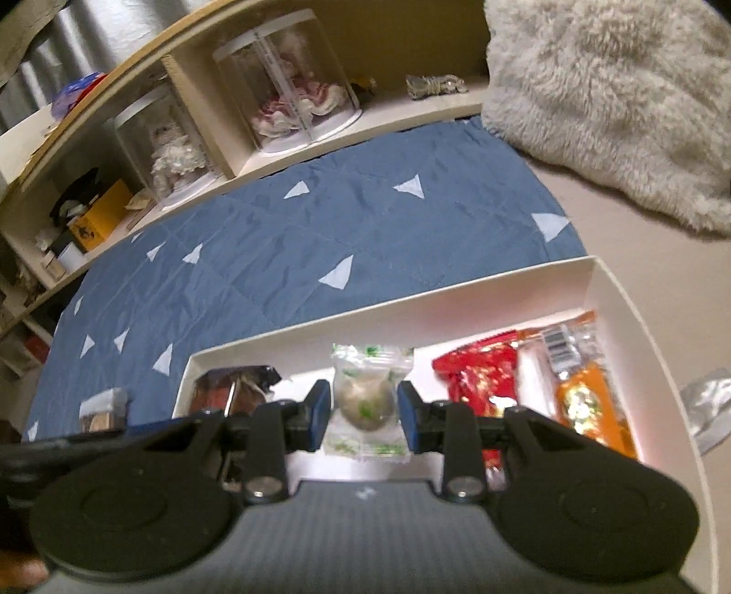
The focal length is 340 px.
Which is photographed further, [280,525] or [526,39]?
[526,39]

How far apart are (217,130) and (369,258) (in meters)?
0.375

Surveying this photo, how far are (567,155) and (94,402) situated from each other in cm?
59.6

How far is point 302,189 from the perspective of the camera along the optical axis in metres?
0.419

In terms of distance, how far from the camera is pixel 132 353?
34.2 cm

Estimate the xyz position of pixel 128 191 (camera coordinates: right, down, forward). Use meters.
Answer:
(-0.645, -0.325, 0.721)

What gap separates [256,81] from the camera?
0.451 metres

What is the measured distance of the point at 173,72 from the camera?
0.354 metres

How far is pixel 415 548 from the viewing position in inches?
1.66

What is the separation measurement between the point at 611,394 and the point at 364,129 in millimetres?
470

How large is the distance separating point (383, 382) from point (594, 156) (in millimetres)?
332

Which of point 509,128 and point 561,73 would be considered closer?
point 561,73

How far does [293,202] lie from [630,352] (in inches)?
15.35

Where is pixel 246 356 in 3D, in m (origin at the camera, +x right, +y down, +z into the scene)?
(-0.093, 0.036, 0.255)

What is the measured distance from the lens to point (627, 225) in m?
0.265

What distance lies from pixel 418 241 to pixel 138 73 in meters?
0.498

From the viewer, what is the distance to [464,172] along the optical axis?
34.4 cm

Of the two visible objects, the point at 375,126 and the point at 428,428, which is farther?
the point at 375,126

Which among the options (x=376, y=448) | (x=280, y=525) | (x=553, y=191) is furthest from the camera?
(x=553, y=191)

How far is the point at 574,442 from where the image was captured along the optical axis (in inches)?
2.67

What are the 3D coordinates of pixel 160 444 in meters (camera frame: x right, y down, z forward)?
(-0.050, 0.033, 0.068)

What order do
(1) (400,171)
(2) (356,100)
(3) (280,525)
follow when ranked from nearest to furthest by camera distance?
(3) (280,525) < (1) (400,171) < (2) (356,100)

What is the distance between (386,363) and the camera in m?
0.133
